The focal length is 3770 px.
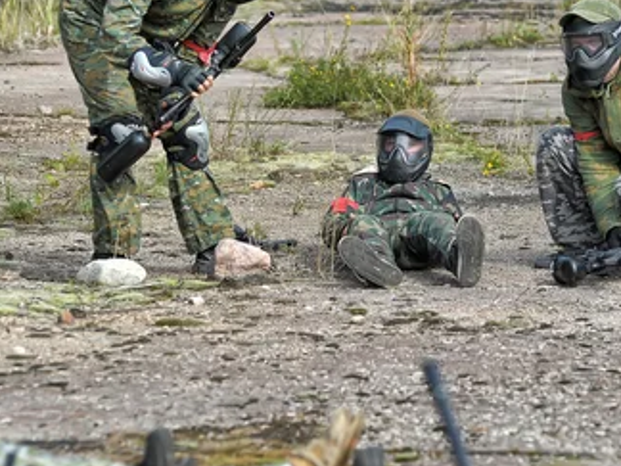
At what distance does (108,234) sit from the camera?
626 inches

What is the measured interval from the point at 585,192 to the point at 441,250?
3.27ft

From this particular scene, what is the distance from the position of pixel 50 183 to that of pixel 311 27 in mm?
12339

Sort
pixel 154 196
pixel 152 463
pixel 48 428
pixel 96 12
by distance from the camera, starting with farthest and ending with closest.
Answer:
pixel 154 196
pixel 96 12
pixel 48 428
pixel 152 463

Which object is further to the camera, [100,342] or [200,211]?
[200,211]

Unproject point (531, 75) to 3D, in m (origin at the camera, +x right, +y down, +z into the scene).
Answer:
(1.60, -1.13, 27.12)

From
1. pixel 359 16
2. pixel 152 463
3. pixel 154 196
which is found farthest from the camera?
pixel 359 16

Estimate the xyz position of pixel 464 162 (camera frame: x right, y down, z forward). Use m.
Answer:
(0.87, -0.40, 21.25)

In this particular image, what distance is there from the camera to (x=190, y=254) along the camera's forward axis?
16.7m

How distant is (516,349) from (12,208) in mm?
5624

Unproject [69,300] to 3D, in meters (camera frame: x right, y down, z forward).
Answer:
(-0.93, 0.26, 14.59)

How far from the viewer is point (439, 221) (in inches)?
614

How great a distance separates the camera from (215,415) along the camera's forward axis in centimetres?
1145

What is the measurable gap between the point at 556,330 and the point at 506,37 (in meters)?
16.6

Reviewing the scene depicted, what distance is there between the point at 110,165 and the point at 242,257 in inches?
27.7

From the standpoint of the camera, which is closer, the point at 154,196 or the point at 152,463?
the point at 152,463

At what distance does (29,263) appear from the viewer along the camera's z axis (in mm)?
16314

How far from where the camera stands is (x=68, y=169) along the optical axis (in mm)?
20858

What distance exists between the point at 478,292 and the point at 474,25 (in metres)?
16.8

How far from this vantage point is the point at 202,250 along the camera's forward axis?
16.0 meters

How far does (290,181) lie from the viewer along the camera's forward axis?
67.0 feet

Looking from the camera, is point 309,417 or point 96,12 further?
point 96,12

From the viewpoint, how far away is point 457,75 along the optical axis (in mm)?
26986
